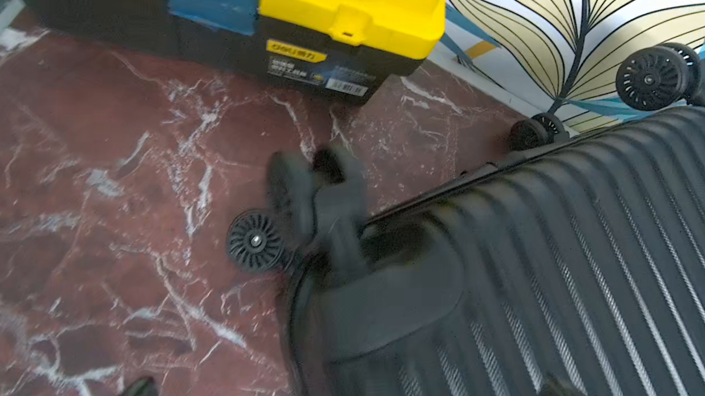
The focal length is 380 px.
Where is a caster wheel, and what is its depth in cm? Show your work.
Location: (255, 243)
Opposite edges: (237, 216), (269, 269)
Size in the image = sqrt((269 - 237)^2 + (269 - 216)^2) = 62 px
Real size: about 5.7 cm
Distance from the camera = focal length * real size / size in the image = 380 * 5.7 / 62 = 34.9 cm
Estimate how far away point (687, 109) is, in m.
0.282
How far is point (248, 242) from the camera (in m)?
0.368
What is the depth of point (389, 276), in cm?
18.0
